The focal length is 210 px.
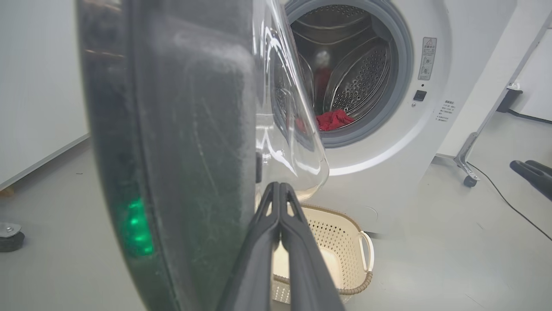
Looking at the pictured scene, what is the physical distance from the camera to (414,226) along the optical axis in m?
0.723

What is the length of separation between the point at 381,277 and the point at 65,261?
2.600 ft

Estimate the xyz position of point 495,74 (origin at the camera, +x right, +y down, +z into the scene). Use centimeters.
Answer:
(93.8, -33.2, 84.6)

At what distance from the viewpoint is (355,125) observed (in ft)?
1.654

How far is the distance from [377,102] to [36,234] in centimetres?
93.3

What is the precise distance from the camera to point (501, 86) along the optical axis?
34.02 inches

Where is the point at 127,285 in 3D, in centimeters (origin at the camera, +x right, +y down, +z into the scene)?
(-33.2, 30.2, 47.0)

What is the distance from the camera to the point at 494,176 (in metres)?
1.088

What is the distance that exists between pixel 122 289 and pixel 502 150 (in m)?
2.144

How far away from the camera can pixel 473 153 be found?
128.2cm

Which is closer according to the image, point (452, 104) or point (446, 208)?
point (452, 104)

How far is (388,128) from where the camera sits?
47.6cm

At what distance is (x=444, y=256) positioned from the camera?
63.2 centimetres

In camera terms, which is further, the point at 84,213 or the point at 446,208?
the point at 446,208

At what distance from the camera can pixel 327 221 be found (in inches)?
21.99

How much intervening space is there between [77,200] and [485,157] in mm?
2018

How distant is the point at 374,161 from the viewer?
1.676 feet

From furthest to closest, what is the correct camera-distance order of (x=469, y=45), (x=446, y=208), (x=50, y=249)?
(x=446, y=208) > (x=50, y=249) > (x=469, y=45)

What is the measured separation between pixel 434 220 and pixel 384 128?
1.766 ft

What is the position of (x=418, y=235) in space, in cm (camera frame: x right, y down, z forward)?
(48.2, 27.5, 69.3)

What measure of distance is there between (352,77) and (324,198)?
0.407 meters

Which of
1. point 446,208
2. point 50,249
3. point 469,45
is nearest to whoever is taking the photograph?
point 469,45

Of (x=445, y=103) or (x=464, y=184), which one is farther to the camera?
(x=464, y=184)
